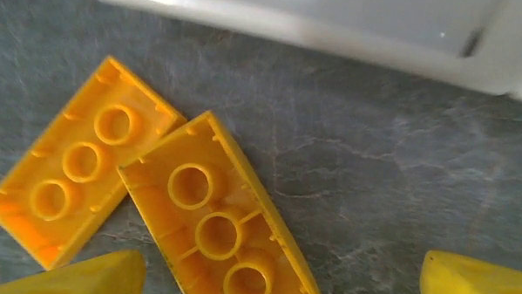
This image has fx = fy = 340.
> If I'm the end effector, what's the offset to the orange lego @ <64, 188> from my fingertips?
For the jaws to reach the orange lego @ <64, 188>, they need to travel 7.0 cm left, 1.1 cm up and 2.2 cm forward.
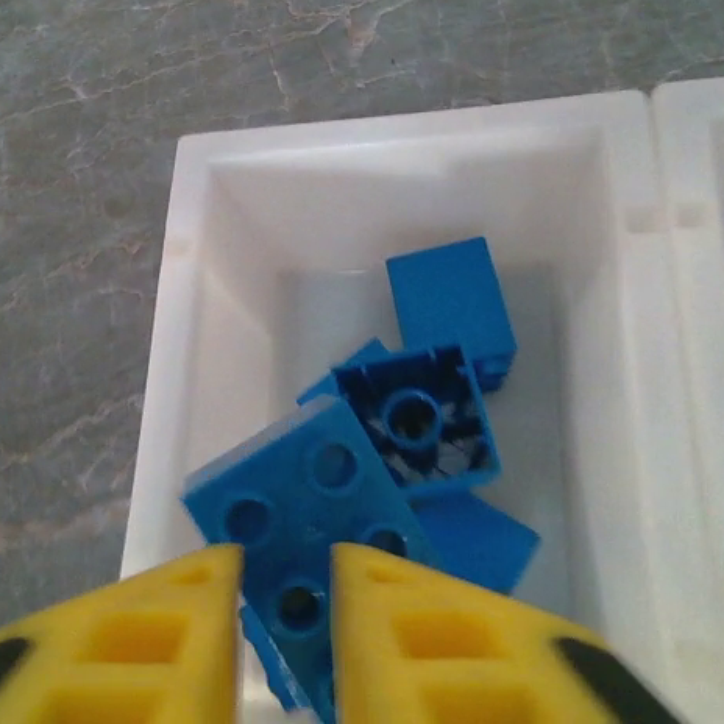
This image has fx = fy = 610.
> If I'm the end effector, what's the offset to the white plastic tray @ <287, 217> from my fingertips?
For the jaws to reach the white plastic tray @ <287, 217>, they need to travel 0.1 cm left, 2.6 cm up and 11.5 cm forward.
